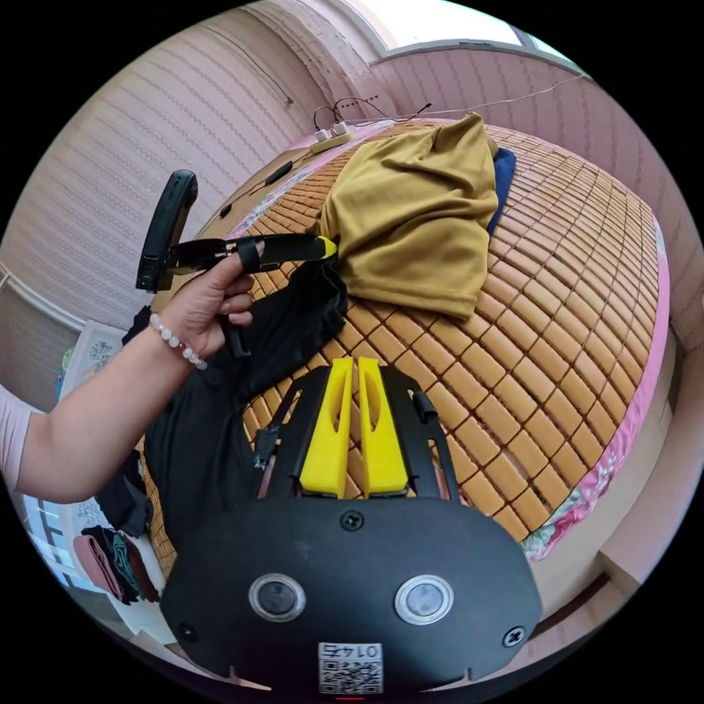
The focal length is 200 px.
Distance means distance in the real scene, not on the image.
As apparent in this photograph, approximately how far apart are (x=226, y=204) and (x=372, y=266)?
1.38 m

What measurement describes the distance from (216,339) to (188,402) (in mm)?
268

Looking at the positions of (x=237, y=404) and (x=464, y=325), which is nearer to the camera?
(x=464, y=325)

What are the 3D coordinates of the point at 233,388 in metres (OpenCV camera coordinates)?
(-0.173, 0.042, 0.269)

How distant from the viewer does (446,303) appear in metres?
0.17

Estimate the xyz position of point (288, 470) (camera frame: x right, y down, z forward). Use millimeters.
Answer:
(-21, 37, 60)

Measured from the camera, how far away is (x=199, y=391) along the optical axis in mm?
318

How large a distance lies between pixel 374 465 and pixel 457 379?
125mm

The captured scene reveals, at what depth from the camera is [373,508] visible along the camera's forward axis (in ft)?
0.15

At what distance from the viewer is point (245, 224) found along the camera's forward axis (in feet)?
1.76

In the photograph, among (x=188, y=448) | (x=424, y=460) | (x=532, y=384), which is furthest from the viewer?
(x=188, y=448)

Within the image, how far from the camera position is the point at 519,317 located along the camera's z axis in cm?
14.6

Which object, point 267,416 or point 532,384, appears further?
point 267,416

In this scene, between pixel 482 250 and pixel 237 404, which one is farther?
pixel 237 404

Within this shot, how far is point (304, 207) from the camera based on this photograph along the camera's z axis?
37.5 centimetres

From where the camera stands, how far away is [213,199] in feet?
3.19

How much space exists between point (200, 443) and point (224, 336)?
0.724 ft

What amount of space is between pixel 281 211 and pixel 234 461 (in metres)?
0.55

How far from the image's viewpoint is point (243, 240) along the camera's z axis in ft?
0.50

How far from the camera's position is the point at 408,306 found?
19.5 centimetres

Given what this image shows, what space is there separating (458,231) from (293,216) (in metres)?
0.38

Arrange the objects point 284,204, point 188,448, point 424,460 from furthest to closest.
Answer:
point 284,204
point 188,448
point 424,460

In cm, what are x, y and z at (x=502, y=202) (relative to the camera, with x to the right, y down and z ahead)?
(18.9, -19.7, 17.0)
